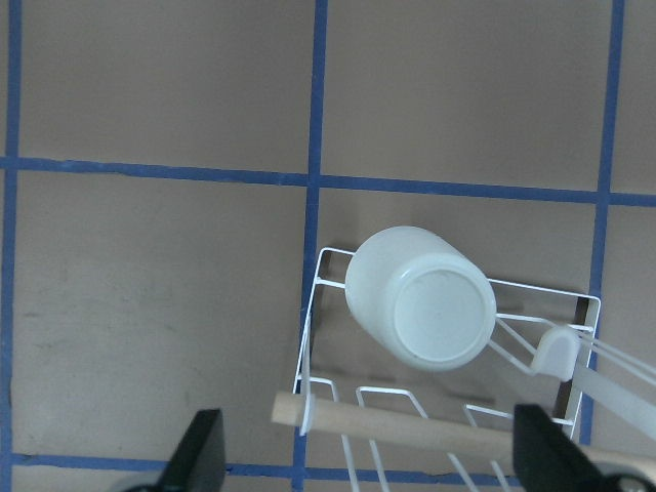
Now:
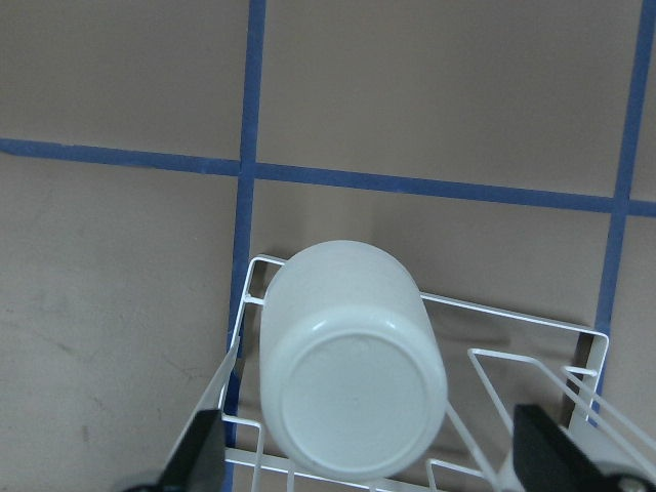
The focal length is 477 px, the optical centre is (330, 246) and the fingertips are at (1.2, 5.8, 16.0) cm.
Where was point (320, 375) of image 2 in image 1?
[415, 302]
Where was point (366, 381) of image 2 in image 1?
[446, 302]
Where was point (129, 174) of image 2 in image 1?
[221, 188]
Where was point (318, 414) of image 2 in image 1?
[415, 327]
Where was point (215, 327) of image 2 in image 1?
[291, 306]
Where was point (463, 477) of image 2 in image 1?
[491, 419]
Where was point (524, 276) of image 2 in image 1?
[532, 255]
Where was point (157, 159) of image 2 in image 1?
[243, 175]
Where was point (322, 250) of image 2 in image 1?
[389, 232]
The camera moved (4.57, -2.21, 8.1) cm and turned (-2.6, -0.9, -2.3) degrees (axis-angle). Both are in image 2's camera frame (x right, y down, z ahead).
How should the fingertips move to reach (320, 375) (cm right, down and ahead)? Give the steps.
Match in image 1: (415, 302)
Lens distortion: small
Corrected for the turn = (415, 302) rotated by (2.6, 0.9, 2.3) degrees = (420, 284)
Shift in x = 420 - 320 = 100 px
Pixels from centre = 420 - 330 = 90 px
Depth = (focal length × move right - pixels from centre × move ahead) / shift = (477 × 4.57 - 90 × 8.1) / 100 = (2179.89 - 729) / 100 = 1450.89 / 100 = 14.5 cm
Right of the camera = (x - centre x) × depth / focal length = (320 - 330) × 14.5 / 477 = -0.3 cm
Down from the camera = (y - centre y) × depth / focal length = (375 - 246) × 14.5 / 477 = 3.9 cm
Offset = (right, down, depth) - fingertips = (-0.3, 3.9, 14.5) - (1.2, 5.8, 16.0) = (-1.5, -1.9, -1.5) cm
If I closed now, would that point be between the fingertips? no
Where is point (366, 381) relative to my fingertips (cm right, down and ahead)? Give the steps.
Match in image 1: (446, 302)
Lens distortion: small
Corrected for the turn = (446, 302) rotated by (2.6, 0.9, 2.3) degrees = (452, 285)
Shift in y = 285 - 381 = -96 px
Pixels from centre = 285 - 246 = 39 px
Depth = (focal length × move down - pixels from centre × move ahead) / shift = (477 × (-2.21) - 39 × 8.1) / (-96) = (-1054.17 - 315.9) / (-96) = -1370.07 / (-96) = 14.3 cm
Right of the camera = (x - centre x) × depth / focal length = (366 - 330) × 14.3 / 477 = 1.1 cm
Down from the camera = (y - centre y) × depth / focal length = (381 - 246) × 14.3 / 477 = 4.0 cm
Offset = (right, down, depth) - fingertips = (1.1, 4.0, 14.3) - (1.2, 5.8, 16.0) = (-0.1, -1.8, -1.7) cm
If I closed now, would that point be between the fingertips? no
